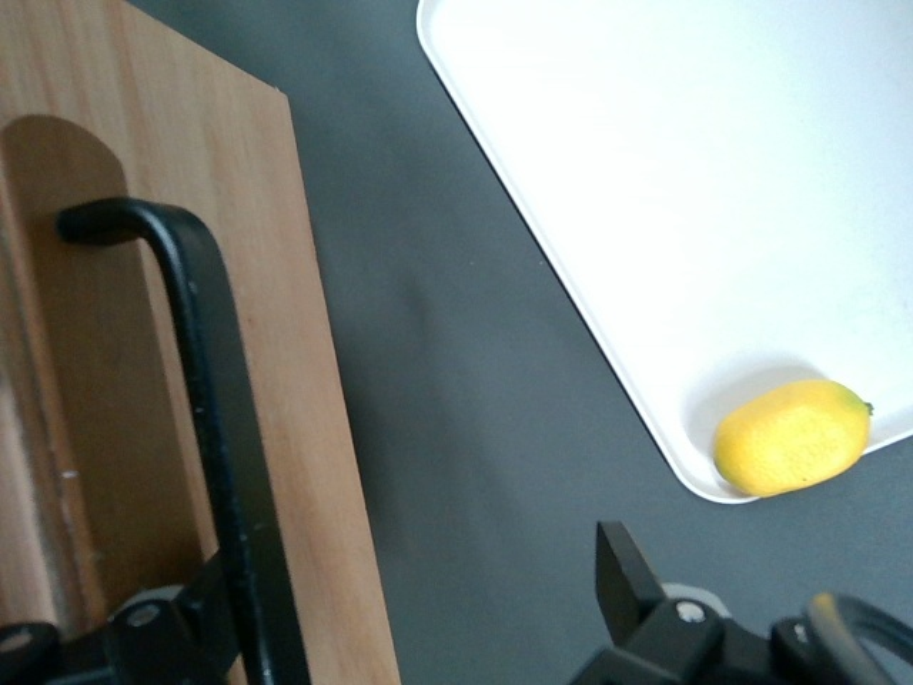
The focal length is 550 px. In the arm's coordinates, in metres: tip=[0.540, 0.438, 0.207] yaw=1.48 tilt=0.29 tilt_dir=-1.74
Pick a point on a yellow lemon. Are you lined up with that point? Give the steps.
Yellow lemon: pixel (801, 434)
Where the gripper would land: (548, 385)
Gap right in the picture ≈ 0.142 m
Gap up in the picture ≈ -0.013 m
Picture right, in the arm's axes = (cos(yaw), sin(yaw)) = (cos(1.48), sin(1.48)) = (0.091, 0.996)
Picture up, in the arm's axes = (-sin(yaw), cos(yaw)) = (-0.996, 0.091)
Move = gap right × picture right + gap up × picture up = 0.142 × (0.091, 0.996) + (-0.013) × (-0.996, 0.091) = (0.026, 0.140) m
Target = tip + move = (0.540, 0.438) + (0.026, 0.140) = (0.566, 0.578) m
Length of the move = √(0.026² + 0.140²) = 0.142 m
Lined up (within 0.02 m)? 0.142 ≥ 0.02, so no
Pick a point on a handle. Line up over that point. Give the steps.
Handle: pixel (181, 243)
Where the gripper would land: (548, 385)
Gap right in the picture ≈ -0.031 m
Gap up in the picture ≈ 0.078 m
Picture right, in the arm's axes = (cos(yaw), sin(yaw)) = (cos(1.48), sin(1.48)) = (0.091, 0.996)
Picture up, in the arm's axes = (-sin(yaw), cos(yaw)) = (-0.996, 0.091)
Move = gap right × picture right + gap up × picture up = -0.031 × (0.091, 0.996) + 0.078 × (-0.996, 0.091) = (-0.081, -0.024) m
Target = tip + move = (0.540, 0.438) + (-0.081, -0.024) = (0.459, 0.414) m
Length of the move = √((-0.081)² + (-0.024)²) = 0.084 m
Lined up already (within 0.02 m)? 0.084 ≥ 0.02, so no
